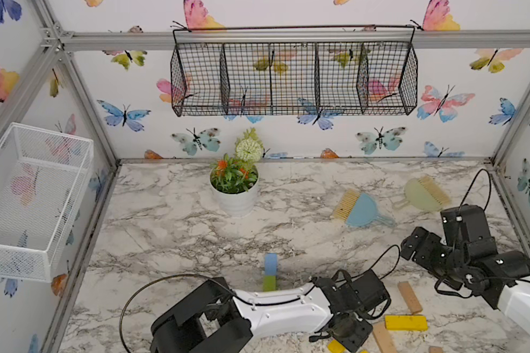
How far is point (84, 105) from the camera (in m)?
1.081
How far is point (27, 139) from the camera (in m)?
0.774
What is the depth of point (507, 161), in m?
1.234
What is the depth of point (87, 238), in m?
1.120
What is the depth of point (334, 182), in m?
1.188
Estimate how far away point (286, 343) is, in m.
0.886
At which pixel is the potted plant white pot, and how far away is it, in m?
(234, 179), 0.979 m
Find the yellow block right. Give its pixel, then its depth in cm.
(393, 321), 91.0 cm
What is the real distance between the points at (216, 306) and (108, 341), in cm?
49.0
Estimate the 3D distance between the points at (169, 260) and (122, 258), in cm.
11.9
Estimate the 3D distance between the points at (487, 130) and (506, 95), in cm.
12.2
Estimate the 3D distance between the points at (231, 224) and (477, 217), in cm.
63.6
